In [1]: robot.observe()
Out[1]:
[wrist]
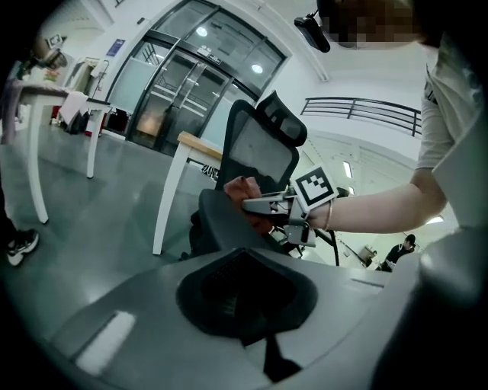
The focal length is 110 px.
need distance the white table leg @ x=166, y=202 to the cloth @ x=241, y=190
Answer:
0.42 metres
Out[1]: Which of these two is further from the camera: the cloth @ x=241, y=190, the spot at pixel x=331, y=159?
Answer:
The spot at pixel x=331, y=159
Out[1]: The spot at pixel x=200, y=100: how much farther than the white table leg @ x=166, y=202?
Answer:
1.71 metres
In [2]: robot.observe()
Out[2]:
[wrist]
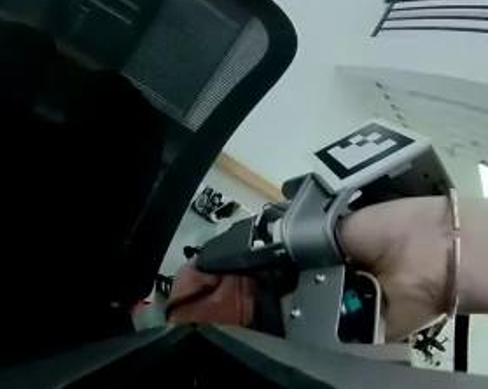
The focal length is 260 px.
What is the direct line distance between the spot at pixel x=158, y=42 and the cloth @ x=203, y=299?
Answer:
0.31 metres
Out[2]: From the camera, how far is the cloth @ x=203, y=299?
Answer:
0.20 metres
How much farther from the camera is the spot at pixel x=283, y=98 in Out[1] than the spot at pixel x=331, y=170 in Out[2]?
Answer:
2.53 metres
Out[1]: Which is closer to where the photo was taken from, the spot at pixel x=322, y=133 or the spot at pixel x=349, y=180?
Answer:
The spot at pixel x=322, y=133
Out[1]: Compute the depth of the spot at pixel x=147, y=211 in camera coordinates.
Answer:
0.86 metres
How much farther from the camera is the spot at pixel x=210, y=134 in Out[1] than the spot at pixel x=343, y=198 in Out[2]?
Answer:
2.57 metres
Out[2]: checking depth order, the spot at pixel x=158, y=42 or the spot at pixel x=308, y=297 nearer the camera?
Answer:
The spot at pixel x=308, y=297
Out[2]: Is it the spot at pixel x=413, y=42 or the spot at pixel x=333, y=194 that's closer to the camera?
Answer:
The spot at pixel x=333, y=194
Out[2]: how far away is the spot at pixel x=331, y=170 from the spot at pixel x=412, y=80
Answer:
3.06 metres
